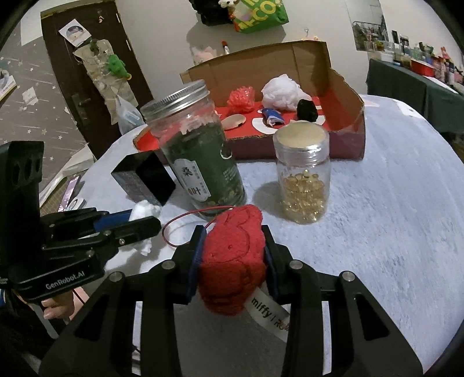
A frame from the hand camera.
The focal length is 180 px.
Operator: check: width of the green jar < 4 inches? Write 1 for yes and 0 for no.
Robot: 1
Operator: depth of the green jar
(Unit: inches) Round it. Tell me briefly.
Robot: Somewhere near 5 inches.
Operator: In terms of depth, which comes first from the camera: the grey cloth located at (380, 224) or the box located at (305, 60)? Tell me briefly.
Robot: Pretty sure it's the grey cloth.
Operator: What's the distance from my viewpoint to the red plush located at (232, 268) in inches? Round it. Tell me briefly.
Robot: Roughly 3 inches from the viewpoint.
